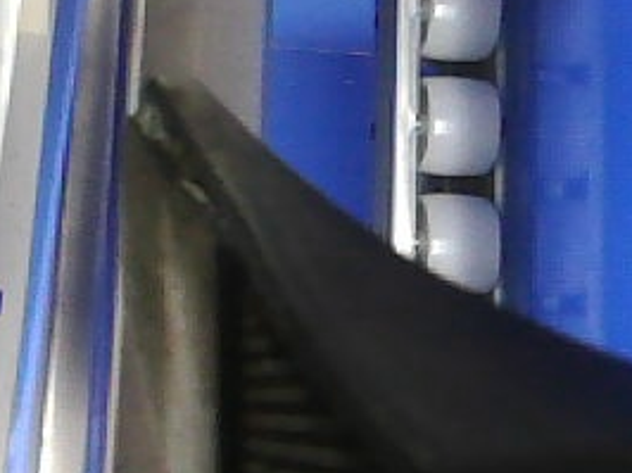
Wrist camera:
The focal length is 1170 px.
Looking at this photo, what's the depth of the spot at column 445, row 89 in centimeters? Return JSON.
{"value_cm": 30.0}
Please tell me the depth of the spot at column 203, row 386 as seen from the camera. Give it in centimeters. Return JSON.
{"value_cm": 10.3}
please estimate depth for the spot at column 378, row 243
Give it in centimeters. Return JSON.
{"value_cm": 9.4}
What's the depth of the spot at column 476, row 162 in this frame in centimeters? Return JSON.
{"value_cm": 30.3}
depth of the spot at column 514, row 265
Give it in centimeters. Return JSON.
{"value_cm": 31.1}
